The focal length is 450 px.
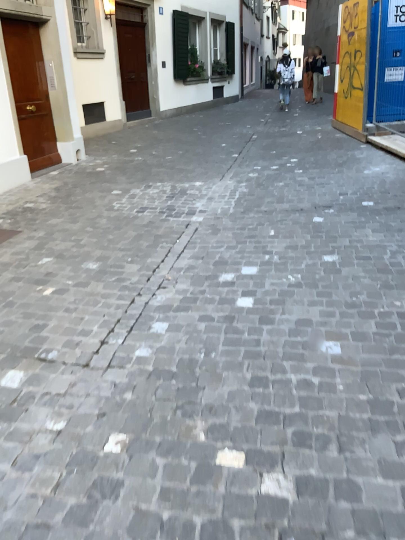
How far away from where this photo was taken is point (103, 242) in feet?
12.0

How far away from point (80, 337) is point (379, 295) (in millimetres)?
1682

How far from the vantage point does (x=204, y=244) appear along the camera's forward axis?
3.53m

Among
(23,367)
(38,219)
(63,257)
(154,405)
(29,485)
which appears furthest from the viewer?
(38,219)

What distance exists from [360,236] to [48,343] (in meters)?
2.36

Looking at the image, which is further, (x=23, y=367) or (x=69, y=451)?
(x=23, y=367)

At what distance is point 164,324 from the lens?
2.47m

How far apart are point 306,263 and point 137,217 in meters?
1.82

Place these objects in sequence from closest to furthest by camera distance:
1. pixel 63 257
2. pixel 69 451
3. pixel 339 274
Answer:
1. pixel 69 451
2. pixel 339 274
3. pixel 63 257

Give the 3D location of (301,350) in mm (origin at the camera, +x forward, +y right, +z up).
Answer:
(2150, 476, -409)

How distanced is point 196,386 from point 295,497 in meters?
0.67

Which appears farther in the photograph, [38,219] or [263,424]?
[38,219]

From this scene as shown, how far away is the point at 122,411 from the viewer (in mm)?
1853

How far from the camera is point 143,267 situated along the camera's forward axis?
3.19 meters

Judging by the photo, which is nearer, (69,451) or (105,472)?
(105,472)

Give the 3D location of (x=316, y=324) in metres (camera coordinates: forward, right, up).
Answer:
(2.35, 0.60, -0.32)

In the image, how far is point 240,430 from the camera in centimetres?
170

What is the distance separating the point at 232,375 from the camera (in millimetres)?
2018

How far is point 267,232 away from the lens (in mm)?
3691

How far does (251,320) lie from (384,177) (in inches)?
130

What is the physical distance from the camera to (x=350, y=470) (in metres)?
1.50

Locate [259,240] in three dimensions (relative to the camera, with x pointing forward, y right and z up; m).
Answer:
(3.53, 0.45, 0.18)

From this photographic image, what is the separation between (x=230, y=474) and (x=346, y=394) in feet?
2.02
